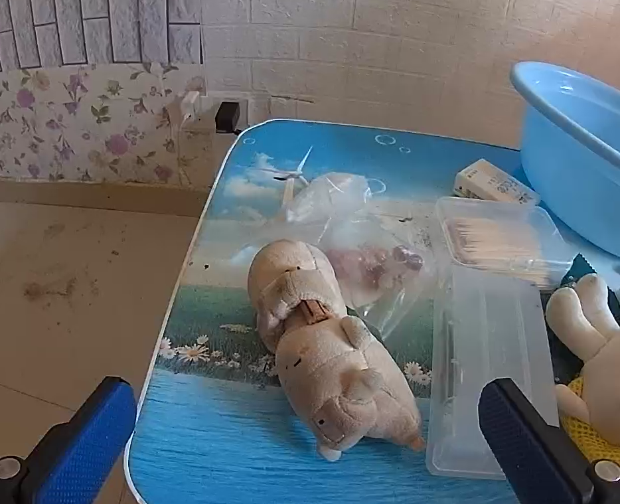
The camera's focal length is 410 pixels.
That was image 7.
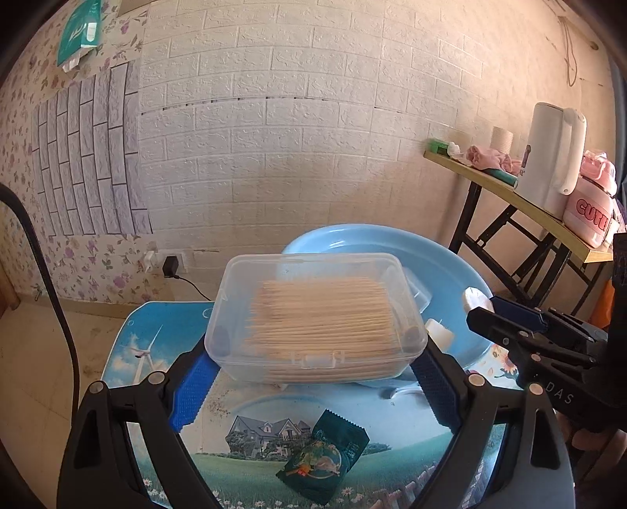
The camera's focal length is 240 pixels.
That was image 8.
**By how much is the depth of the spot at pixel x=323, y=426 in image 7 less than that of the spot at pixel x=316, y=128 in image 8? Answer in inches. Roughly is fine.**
17 inches

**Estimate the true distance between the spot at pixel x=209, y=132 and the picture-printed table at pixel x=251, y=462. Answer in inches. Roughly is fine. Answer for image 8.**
27 inches

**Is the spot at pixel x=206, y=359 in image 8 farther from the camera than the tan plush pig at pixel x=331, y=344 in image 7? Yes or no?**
no

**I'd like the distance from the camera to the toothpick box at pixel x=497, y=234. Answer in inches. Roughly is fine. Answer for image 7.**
9 inches

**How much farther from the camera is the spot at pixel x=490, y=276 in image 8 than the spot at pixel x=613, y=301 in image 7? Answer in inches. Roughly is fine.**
32 inches

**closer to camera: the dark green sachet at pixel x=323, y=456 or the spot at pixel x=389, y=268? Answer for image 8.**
the spot at pixel x=389, y=268

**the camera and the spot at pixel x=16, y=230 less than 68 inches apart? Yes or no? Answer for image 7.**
yes

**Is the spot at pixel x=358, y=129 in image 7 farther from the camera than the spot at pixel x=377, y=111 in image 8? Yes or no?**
no

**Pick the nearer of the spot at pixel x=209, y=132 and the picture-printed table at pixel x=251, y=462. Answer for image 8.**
the picture-printed table at pixel x=251, y=462

